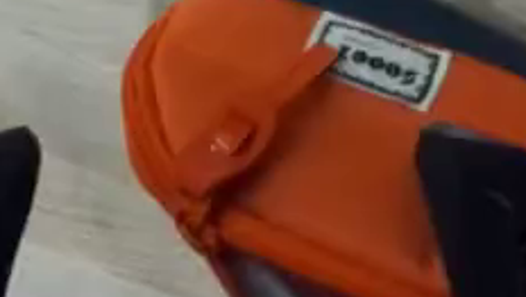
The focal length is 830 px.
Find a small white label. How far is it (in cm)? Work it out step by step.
Position in the image: (395, 66)
Opposite edges: (311, 34), (440, 83)
Apparent span = √((440 − 311)² + (83 − 34)²) = 138 px
Physical span ≈ 3.7 cm
Distance = focal length × physical span / apparent span = 830 × 3.7 / 138 = 22.3 cm
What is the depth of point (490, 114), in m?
0.220
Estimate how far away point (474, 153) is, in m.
0.166
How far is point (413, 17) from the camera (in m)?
0.238
